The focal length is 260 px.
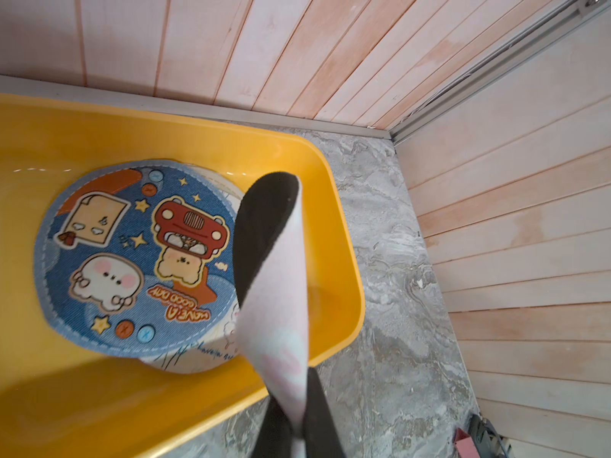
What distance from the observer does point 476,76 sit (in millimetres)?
530

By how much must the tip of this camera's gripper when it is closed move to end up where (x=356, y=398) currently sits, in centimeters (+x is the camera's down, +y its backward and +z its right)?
(17.4, -26.9, 7.4)

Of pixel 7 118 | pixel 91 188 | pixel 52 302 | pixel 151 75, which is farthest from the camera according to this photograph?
pixel 151 75

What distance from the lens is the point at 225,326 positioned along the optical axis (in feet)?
0.87

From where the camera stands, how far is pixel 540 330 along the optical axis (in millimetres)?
535

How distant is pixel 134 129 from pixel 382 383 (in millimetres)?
449

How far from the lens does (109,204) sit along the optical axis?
9.27 inches

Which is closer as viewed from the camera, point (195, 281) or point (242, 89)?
point (195, 281)

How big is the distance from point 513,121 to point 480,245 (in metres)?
0.24

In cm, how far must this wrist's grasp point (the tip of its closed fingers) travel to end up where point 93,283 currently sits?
21.2

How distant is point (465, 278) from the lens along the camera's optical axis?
0.62 meters

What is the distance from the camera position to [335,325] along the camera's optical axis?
31.9 centimetres

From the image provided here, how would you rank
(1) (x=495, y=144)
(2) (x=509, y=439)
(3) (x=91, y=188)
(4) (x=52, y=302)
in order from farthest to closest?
(2) (x=509, y=439) → (1) (x=495, y=144) → (3) (x=91, y=188) → (4) (x=52, y=302)

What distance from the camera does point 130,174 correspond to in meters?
0.25

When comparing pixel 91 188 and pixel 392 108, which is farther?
pixel 392 108

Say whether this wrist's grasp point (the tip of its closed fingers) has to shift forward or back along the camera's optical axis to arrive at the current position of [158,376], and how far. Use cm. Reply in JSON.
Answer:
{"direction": "forward", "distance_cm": 13.8}

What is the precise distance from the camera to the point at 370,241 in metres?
0.47

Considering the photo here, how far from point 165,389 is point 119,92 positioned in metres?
0.31

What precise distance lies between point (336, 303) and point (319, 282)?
0.04 metres

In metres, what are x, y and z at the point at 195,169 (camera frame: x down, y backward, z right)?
(-0.064, -0.296, -0.128)

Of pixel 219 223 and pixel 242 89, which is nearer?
pixel 219 223

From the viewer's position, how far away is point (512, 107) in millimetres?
513

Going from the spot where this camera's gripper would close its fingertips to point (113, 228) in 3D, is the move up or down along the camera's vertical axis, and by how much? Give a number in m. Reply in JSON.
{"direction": "up", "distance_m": 0.053}

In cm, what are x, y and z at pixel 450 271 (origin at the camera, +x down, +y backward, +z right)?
(10.0, -64.0, 35.6)

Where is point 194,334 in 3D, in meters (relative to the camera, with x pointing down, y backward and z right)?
(0.096, -0.245, -0.108)

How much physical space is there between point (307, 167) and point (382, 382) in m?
0.33

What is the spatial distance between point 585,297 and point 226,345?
63.4 centimetres
